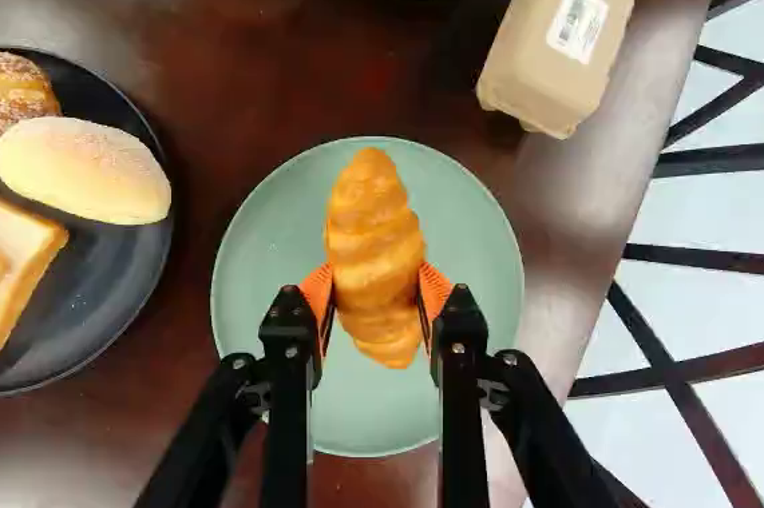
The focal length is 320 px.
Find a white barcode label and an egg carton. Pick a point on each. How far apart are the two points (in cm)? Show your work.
White barcode label: at (577, 26), depth ≈ 24.8 cm
Egg carton: at (525, 38), depth ≈ 24.5 cm
Gap across the image ≈ 4.5 cm
Depth gap = 24.8 - 24.5 = 0.3 cm
Total distance = √(gap across the image² + depth gap²) = √(4.5² + 0.3²) = 4.5 cm
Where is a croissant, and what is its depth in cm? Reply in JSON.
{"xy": [376, 239], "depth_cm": 16.8}
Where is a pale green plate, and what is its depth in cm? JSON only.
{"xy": [258, 239], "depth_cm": 25.8}
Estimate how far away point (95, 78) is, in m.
0.245
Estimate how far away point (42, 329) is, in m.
0.237
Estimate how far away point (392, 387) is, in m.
0.270
